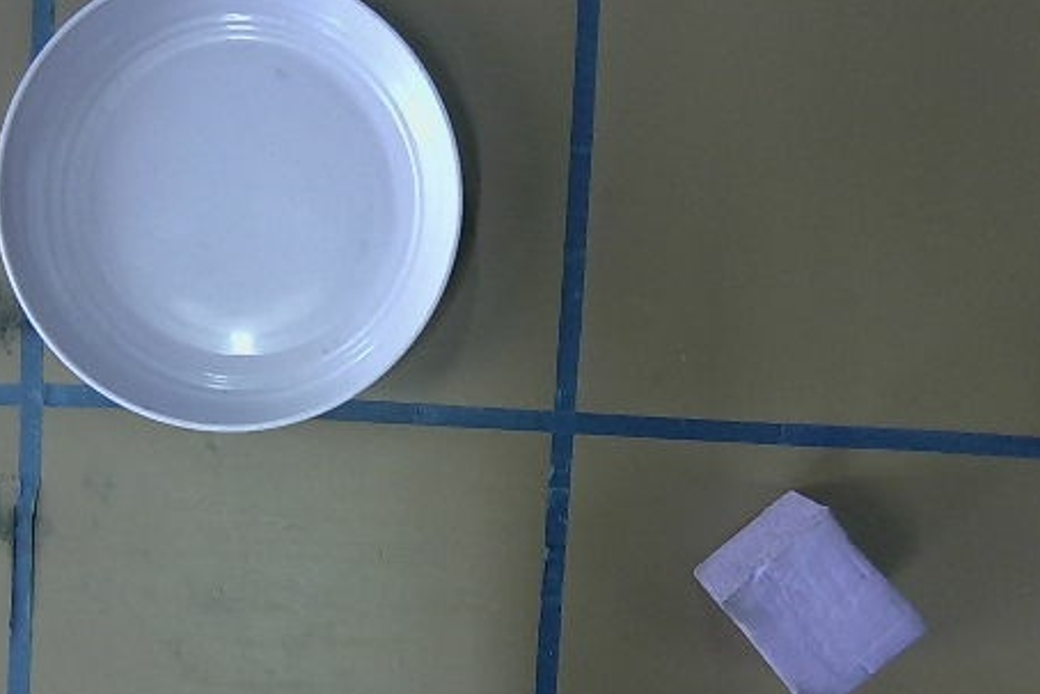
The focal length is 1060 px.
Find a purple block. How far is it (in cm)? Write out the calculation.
Location: (825, 619)
Edges: (747, 524), (872, 674)
Size in the image = sqrt((872 - 747)**2 + (674 - 524)**2) = 195 px
Real size ~ 7.8 cm
Distance = focal length * real size / size in the image = 1060 * 7.8 / 195 = 42.4 cm
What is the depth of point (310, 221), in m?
0.469
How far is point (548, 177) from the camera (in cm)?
46.9
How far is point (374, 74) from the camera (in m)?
0.458
